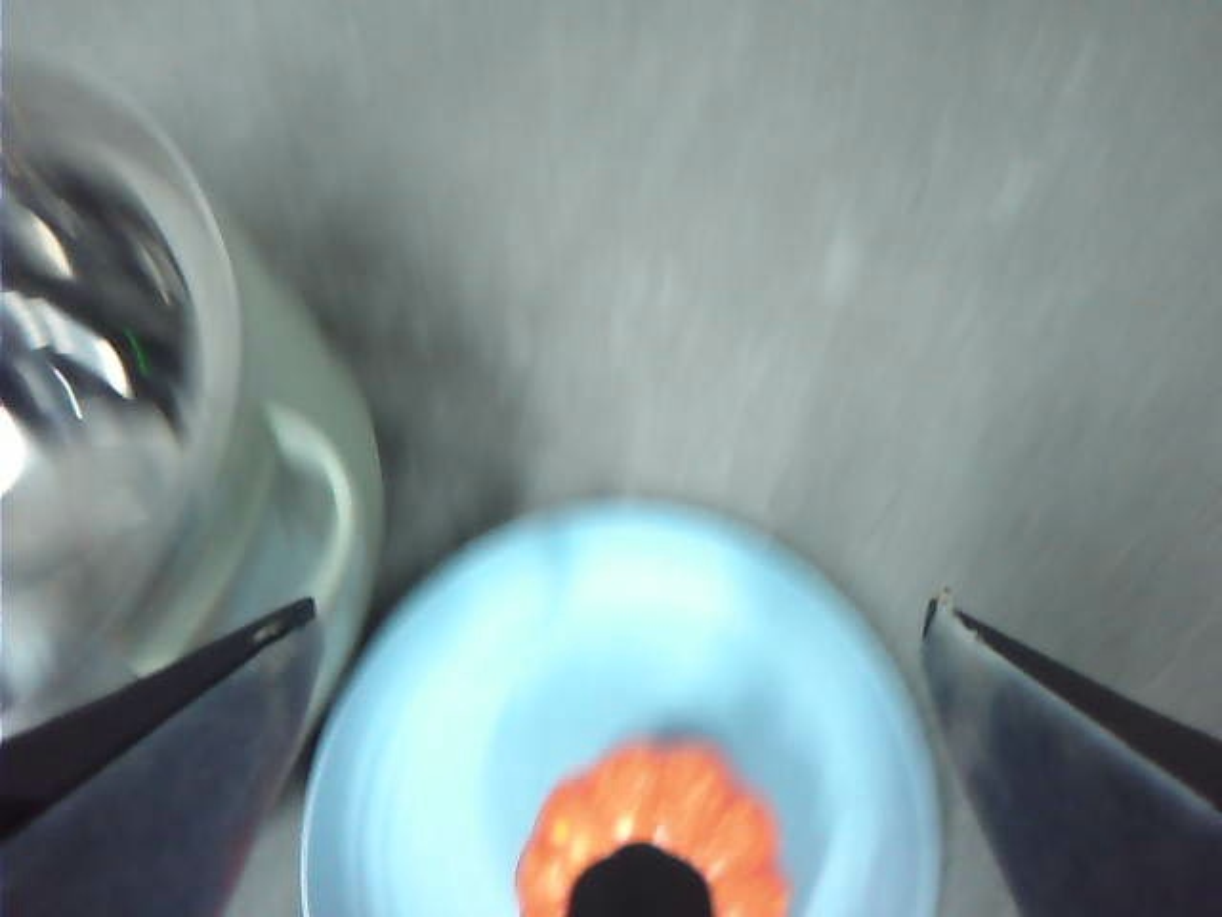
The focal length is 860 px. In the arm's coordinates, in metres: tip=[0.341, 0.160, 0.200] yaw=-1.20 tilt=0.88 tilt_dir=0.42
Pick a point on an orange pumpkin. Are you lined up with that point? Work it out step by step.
Orange pumpkin: at (673, 797)
Going straight down, the gripper lands at: (641, 767)
Error right in the image ~ 0.009 m
Error up in the image ~ -0.008 m
Image right, in the arm's axes = (cos(yaw), sin(yaw)) = (cos(-1.20), sin(-1.20)) = (0.362, -0.932)
Image up, in the arm's axes = (-sin(yaw), cos(yaw)) = (0.932, 0.362)
Move = error right * image right + error up * image up = 0.009 * (0.362, -0.932) + (-0.008) * (0.932, 0.362) = (-0.004, -0.011) m
Goal = tip + move = (0.341, 0.160) + (-0.004, -0.011) = (0.337, 0.149) m
Distance to move = sqrt((-0.004)**2 + (-0.011)**2) = 0.012 m
Lined up (within 0.02 m)? 0.012 < 0.02, so yes
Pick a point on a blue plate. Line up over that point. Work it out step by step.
Blue plate: at (587, 629)
Going straight down, the gripper lands at: (641, 767)
Error right in the image ~ -0.022 m
Error up in the image ~ 0.057 m
Image right, in the arm's axes = (cos(yaw), sin(yaw)) = (cos(-1.20), sin(-1.20)) = (0.362, -0.932)
Image up, in the arm's axes = (-sin(yaw), cos(yaw)) = (0.932, 0.362)
Move = error right * image right + error up * image up = -0.022 * (0.362, -0.932) + 0.057 * (0.932, 0.362) = (0.045, 0.041) m
Goal = tip + move = (0.341, 0.160) + (0.045, 0.041) = (0.386, 0.201) m
Distance to move = sqrt(0.045**2 + 0.041**2) = 0.061 m
Lined up already (within 0.02 m)? 0.061 >= 0.02, so no
